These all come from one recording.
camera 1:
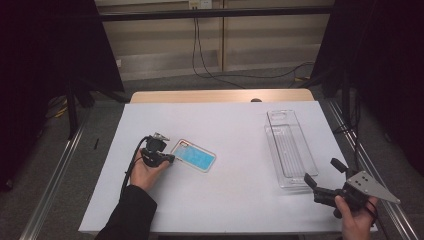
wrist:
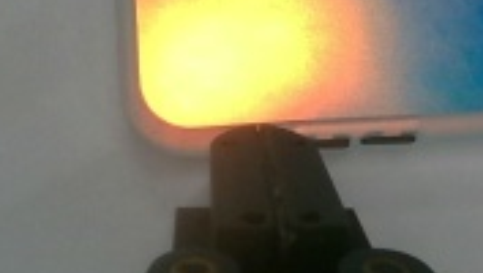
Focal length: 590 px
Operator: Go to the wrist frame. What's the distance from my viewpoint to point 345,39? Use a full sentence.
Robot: The camera sees point 345,39 at a depth of 11.0 cm.
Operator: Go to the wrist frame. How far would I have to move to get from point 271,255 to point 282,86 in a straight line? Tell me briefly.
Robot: Straight-line distance, point 271,255 to point 282,86: 3.7 cm.
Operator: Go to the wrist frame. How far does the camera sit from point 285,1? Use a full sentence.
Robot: The distance from the camera to point 285,1 comes out to 11.0 cm.
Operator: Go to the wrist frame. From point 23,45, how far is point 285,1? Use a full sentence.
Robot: The direct distance between point 23,45 and point 285,1 works out to 5.3 cm.
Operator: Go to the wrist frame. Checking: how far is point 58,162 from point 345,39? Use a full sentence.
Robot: As the crow flies, point 58,162 to point 345,39 is 5.8 cm.
